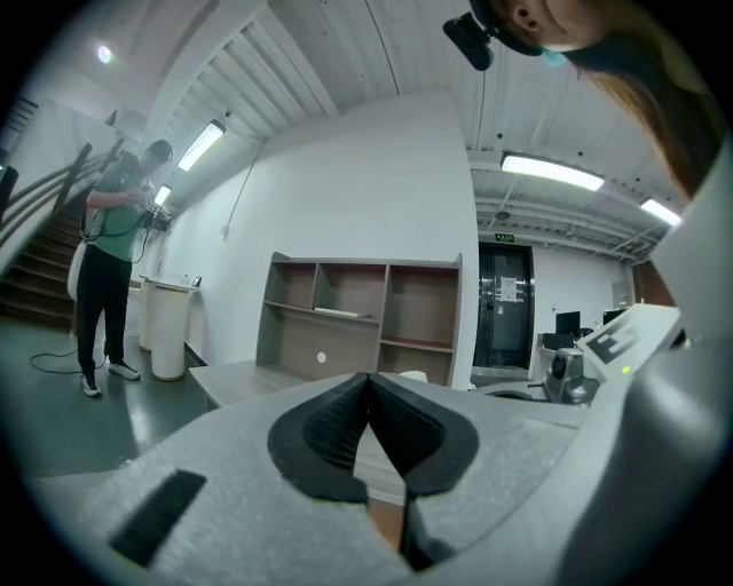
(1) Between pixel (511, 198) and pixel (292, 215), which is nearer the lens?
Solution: pixel (292, 215)
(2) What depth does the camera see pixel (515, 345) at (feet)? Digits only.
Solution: 8.5
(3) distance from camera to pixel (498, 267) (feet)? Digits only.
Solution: 9.6
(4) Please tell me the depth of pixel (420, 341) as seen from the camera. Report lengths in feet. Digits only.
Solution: 2.0
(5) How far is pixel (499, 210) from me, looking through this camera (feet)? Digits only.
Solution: 6.5
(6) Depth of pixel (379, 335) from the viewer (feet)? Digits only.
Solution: 1.9
